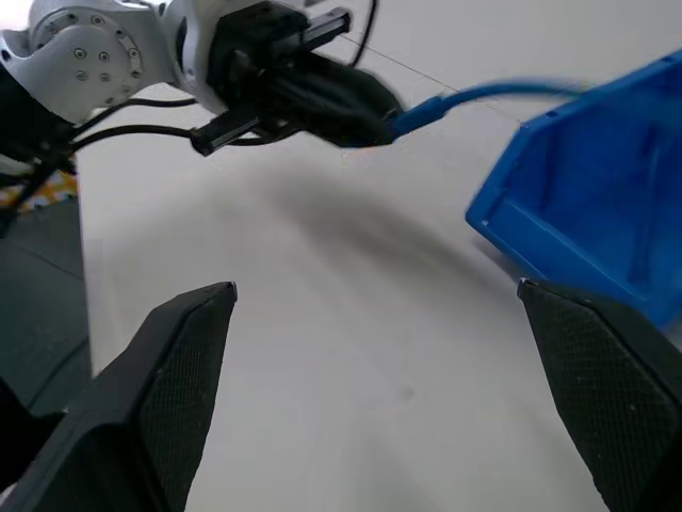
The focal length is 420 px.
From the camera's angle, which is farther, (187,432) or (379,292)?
(379,292)

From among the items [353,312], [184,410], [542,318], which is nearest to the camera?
[184,410]

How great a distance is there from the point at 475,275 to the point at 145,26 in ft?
0.800

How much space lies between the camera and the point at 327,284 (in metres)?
0.285

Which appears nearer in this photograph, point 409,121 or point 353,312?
point 409,121

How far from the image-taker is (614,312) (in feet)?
0.244

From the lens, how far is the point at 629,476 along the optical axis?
2.55 inches

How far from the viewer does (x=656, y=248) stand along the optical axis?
241 millimetres

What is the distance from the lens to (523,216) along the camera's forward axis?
0.724ft

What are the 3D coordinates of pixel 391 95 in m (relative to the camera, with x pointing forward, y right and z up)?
(0.204, 0.027, 0.079)

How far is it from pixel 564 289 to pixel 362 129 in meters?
0.133

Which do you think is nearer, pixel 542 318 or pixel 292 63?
pixel 542 318

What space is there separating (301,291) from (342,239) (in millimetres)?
52

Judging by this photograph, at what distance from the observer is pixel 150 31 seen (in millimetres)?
236

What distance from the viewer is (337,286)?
282mm

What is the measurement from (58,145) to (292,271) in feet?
0.542

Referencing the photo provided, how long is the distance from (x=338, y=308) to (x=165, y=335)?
0.665 feet

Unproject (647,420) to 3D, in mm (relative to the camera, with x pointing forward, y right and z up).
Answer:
(61, 46, -24)

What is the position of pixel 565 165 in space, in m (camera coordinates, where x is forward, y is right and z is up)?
(0.243, 0.134, 0.054)

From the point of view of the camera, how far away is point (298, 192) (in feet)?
1.156

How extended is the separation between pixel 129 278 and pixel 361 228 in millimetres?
185

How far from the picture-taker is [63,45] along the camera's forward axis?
225 mm

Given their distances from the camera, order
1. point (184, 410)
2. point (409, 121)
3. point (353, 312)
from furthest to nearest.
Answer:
point (353, 312) → point (409, 121) → point (184, 410)
